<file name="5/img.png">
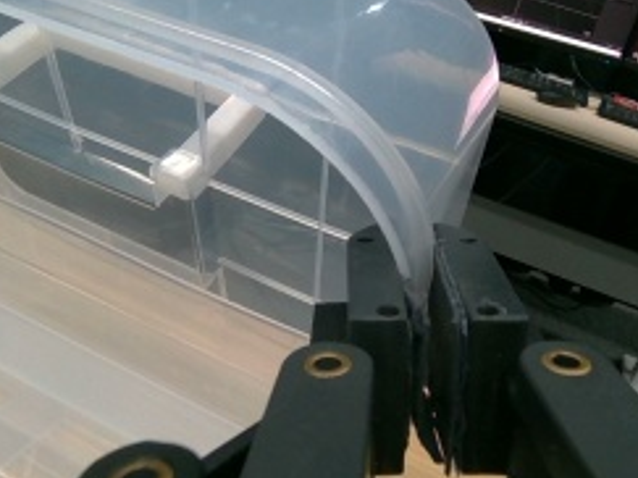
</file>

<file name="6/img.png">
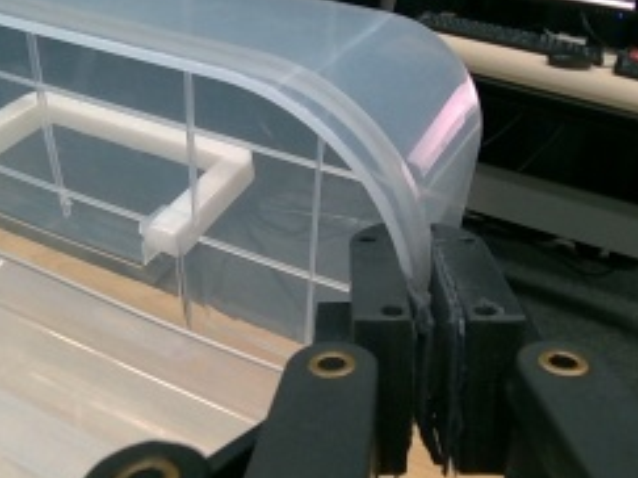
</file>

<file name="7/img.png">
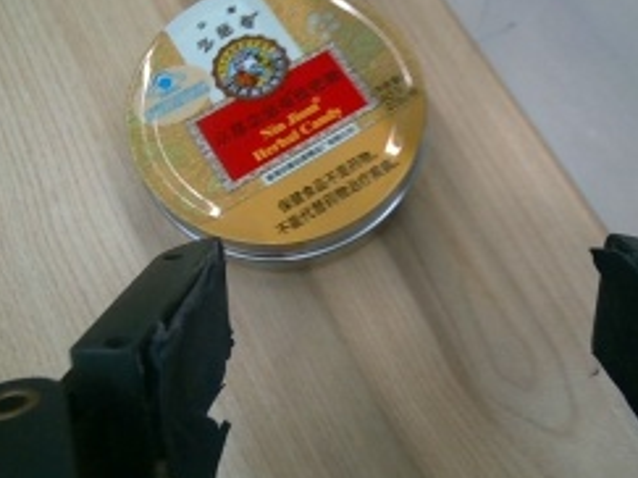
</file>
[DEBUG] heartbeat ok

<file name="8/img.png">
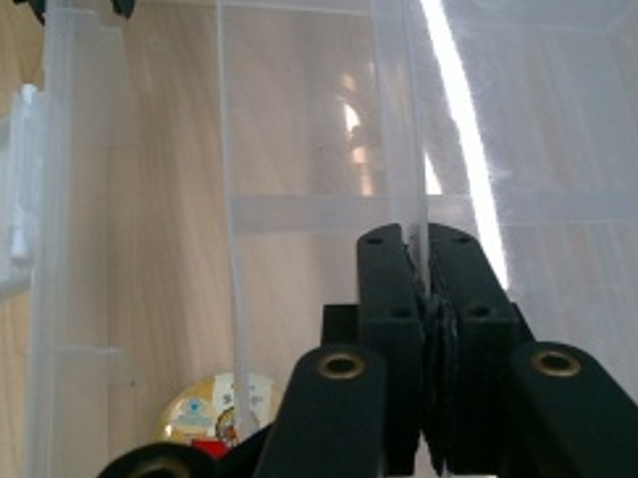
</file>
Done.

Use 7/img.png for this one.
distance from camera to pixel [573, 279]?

0.14 meters.

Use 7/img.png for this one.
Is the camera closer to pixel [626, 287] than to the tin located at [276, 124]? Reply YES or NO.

YES.

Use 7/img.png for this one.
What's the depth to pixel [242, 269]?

0.15 meters.

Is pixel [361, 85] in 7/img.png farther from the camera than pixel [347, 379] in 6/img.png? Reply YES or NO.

YES.

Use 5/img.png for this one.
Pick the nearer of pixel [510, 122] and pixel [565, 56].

Pixel [510, 122].

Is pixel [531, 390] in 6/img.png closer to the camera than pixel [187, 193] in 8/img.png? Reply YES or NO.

YES.

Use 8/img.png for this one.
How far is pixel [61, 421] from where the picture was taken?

0.18 meters.

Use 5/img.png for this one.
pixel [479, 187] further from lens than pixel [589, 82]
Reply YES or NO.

YES.

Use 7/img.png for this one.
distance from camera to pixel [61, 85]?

0.16 meters.

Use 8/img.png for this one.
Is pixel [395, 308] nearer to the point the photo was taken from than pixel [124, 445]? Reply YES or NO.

YES.

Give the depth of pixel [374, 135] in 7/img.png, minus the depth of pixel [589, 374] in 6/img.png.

0.06 meters.

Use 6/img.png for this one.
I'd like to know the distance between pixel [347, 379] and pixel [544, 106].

0.95 meters.

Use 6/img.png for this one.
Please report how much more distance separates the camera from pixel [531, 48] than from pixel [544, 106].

0.32 meters.

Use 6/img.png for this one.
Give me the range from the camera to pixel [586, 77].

1.09 meters.

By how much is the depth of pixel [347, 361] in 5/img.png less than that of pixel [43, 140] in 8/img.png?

0.12 meters.

